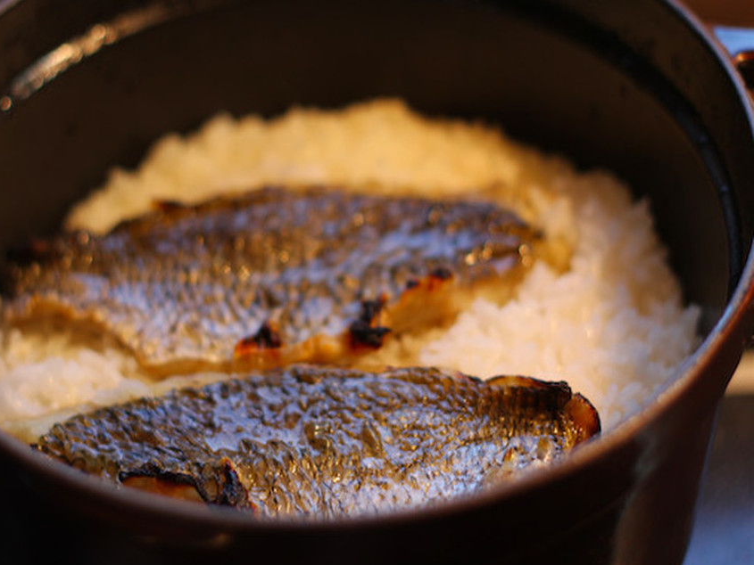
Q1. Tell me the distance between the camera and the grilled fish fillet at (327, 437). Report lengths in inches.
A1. Around 13 inches.

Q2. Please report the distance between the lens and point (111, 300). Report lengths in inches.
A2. Around 15 inches.

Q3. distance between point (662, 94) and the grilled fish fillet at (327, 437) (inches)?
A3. Around 5 inches.

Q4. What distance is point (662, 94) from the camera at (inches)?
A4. Around 15 inches.

